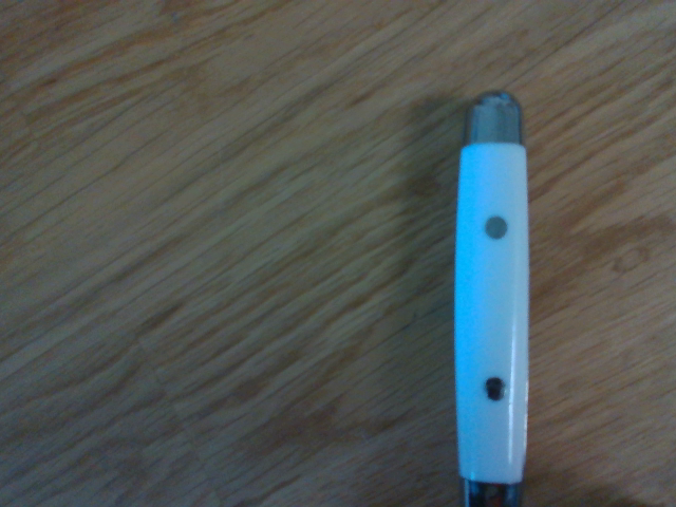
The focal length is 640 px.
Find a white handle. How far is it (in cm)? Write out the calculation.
Position in the image: (491, 242)
Opposite edges: (489, 482), (493, 143)
Apparent size = √((493 − 489)² + (482 − 143)²) = 339 px
Physical size ≈ 7.2 cm
Distance = focal length × physical size / apparent size = 640 × 7.2 / 339 = 13.6 cm
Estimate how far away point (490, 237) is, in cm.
13.7
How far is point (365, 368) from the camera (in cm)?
15.2
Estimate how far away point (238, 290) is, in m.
0.15
